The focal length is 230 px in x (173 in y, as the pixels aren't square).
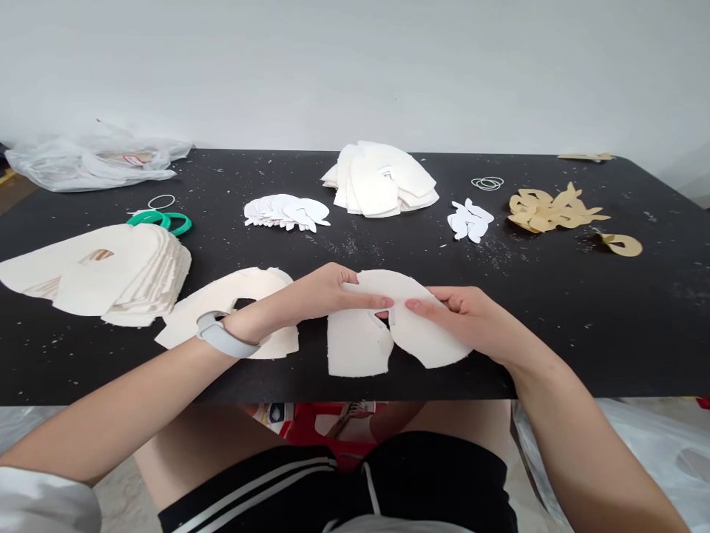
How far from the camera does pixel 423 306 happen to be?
0.23 m

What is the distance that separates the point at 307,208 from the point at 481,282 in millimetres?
297

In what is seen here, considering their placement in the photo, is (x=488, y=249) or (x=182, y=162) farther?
(x=182, y=162)

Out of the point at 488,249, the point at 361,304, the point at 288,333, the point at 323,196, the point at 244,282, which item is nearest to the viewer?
the point at 361,304

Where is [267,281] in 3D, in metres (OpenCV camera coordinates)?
(-0.114, 0.026, 0.293)

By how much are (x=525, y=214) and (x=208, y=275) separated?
0.52m

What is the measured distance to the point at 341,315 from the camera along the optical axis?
251 mm

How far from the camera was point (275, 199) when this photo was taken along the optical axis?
1.199ft

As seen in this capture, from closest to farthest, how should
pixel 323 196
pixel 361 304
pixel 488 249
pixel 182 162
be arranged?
pixel 361 304 → pixel 488 249 → pixel 323 196 → pixel 182 162

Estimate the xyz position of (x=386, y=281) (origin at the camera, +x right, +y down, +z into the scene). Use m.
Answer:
(0.033, 0.021, 0.244)

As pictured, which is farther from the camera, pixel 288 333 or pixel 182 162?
pixel 182 162

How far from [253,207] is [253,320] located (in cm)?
27.5

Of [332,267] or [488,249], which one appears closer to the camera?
[332,267]

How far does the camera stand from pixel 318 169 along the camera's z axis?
47.1 centimetres

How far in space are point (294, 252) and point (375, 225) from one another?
0.14 metres

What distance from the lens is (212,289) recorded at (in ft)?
0.93

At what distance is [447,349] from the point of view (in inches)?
8.46

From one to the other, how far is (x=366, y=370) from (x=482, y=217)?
365 mm

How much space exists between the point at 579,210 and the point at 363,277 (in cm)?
46.0

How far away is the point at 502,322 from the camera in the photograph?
0.20 m

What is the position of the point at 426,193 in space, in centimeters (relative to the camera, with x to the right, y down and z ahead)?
(12.0, -16.4, 39.7)

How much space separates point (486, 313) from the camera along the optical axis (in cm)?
21.1

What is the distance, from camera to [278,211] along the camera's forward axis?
35.1 cm
